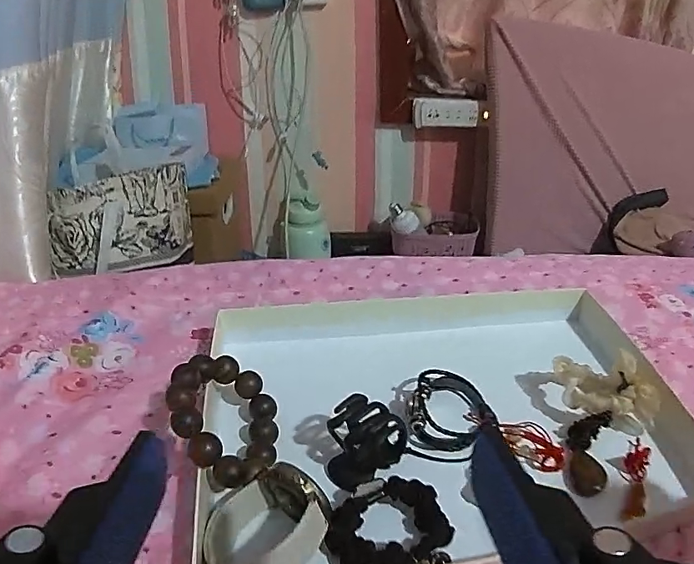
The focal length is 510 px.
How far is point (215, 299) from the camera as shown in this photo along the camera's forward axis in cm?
47.4

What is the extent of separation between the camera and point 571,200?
1.08 metres

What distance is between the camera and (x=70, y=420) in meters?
0.32

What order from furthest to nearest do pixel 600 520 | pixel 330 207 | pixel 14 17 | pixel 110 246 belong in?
1. pixel 330 207
2. pixel 110 246
3. pixel 14 17
4. pixel 600 520

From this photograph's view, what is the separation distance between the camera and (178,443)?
1.049 ft

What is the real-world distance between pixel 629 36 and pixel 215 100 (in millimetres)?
1001

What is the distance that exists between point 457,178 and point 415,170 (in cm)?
10.4

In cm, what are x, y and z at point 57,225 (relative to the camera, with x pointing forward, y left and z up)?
(67.8, 42.8, 8.9)

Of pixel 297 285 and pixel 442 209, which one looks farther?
pixel 442 209

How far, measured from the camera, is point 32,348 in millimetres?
382

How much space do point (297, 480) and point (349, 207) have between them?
0.98 m

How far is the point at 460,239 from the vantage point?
1133 mm

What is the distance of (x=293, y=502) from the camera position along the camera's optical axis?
0.26m

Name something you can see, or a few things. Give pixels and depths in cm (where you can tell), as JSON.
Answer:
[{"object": "white bangle", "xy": [263, 532]}, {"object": "cream scrunchie", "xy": [609, 390], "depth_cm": 32.6}, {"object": "dark cord bracelet", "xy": [442, 407]}, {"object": "brown bead bracelet", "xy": [217, 424]}, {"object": "shallow white box", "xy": [400, 319], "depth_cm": 42.6}, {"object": "black scrunchie", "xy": [388, 524], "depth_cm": 26.9}]

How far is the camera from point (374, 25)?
1.00 m

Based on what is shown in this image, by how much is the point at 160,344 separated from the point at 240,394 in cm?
11.2

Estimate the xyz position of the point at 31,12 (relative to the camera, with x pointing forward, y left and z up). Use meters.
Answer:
(0.468, 0.367, 0.330)

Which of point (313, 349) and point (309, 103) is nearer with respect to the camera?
point (313, 349)
